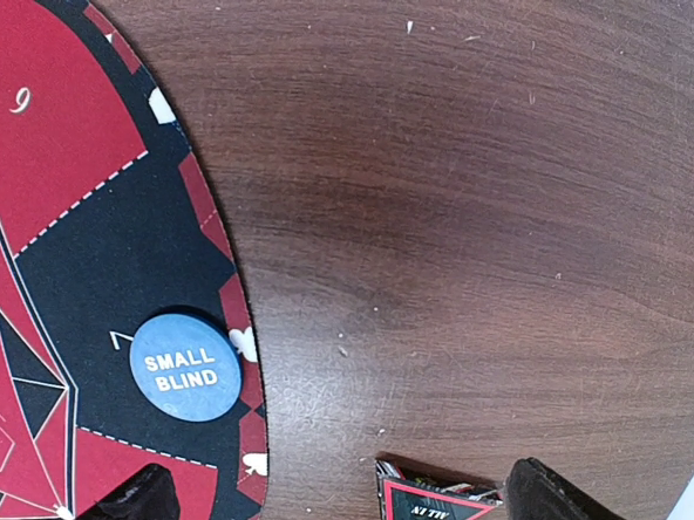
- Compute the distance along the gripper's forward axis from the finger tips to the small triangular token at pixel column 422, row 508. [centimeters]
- 4.2 cm
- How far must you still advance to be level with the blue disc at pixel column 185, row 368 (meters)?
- 0.059 m
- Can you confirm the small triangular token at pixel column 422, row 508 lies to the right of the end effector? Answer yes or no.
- Yes
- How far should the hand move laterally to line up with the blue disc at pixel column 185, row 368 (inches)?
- Left by 2.4 in
